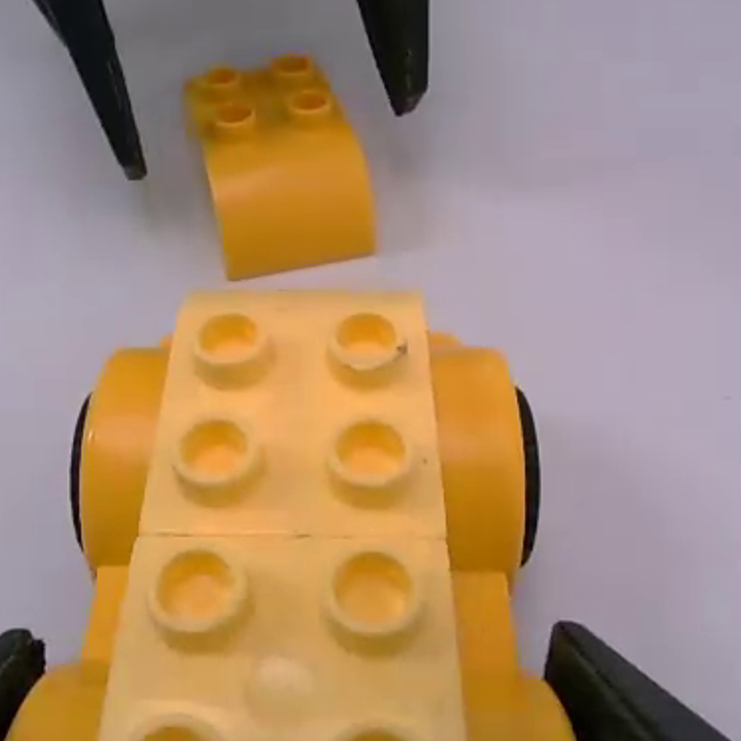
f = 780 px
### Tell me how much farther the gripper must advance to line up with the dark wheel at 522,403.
22 mm

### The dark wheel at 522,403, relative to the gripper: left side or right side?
Right

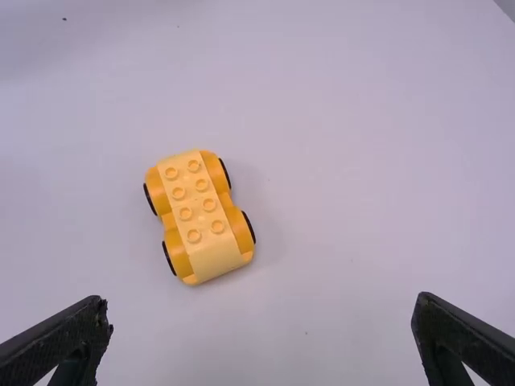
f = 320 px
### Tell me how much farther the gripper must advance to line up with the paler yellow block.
96 mm

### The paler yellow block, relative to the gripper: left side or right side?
Left

